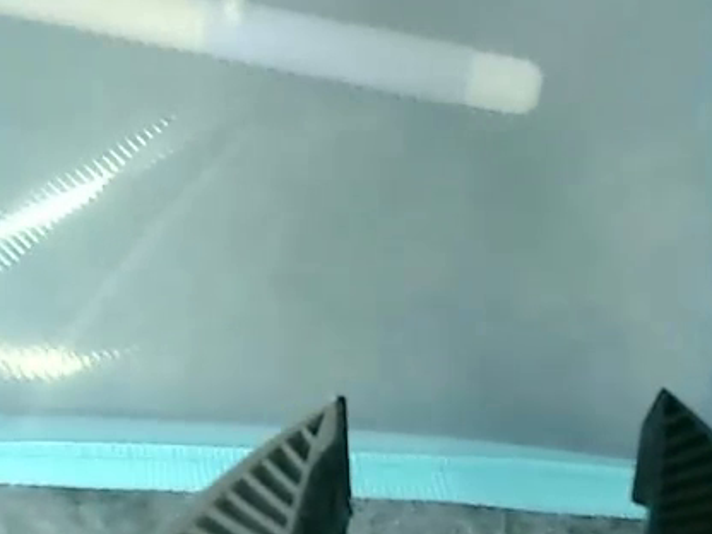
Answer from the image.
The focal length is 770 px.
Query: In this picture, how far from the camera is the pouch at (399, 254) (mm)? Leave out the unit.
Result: 167
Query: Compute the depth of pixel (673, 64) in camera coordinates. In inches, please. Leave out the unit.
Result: 6.3
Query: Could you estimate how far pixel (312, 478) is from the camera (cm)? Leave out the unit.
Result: 10.7
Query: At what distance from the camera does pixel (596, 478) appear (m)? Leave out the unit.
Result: 0.146
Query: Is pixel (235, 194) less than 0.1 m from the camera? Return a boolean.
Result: false
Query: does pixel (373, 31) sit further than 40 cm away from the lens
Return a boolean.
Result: false
